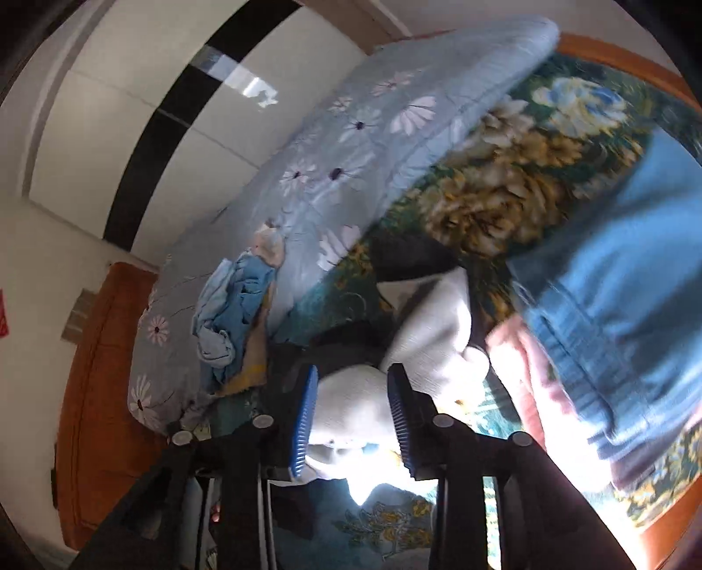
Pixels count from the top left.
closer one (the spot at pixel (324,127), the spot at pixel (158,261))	The spot at pixel (324,127).
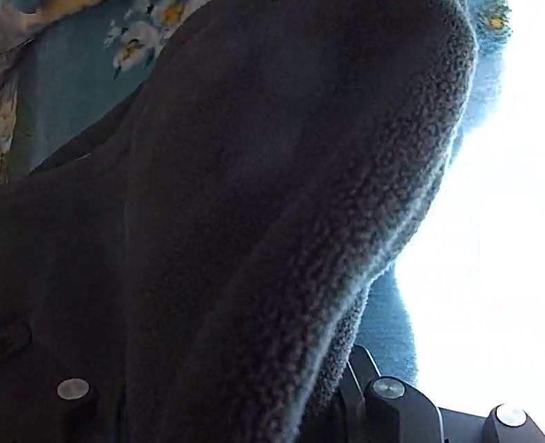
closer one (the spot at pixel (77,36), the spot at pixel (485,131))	The spot at pixel (485,131).
